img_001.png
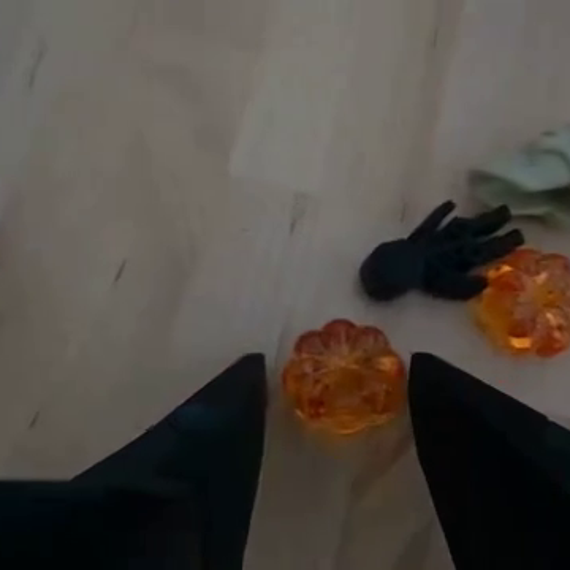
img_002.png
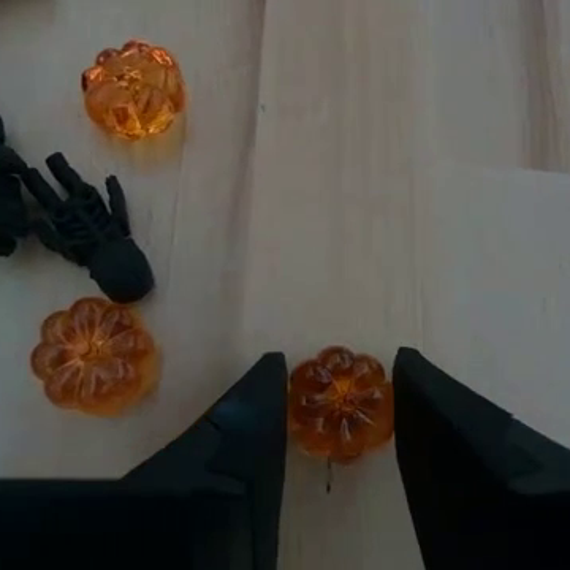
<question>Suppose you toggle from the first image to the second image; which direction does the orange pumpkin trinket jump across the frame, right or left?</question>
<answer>left</answer>
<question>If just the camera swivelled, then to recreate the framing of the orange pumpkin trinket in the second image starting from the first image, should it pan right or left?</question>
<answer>right</answer>
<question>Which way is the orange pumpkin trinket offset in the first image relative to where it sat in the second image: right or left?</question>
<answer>right</answer>
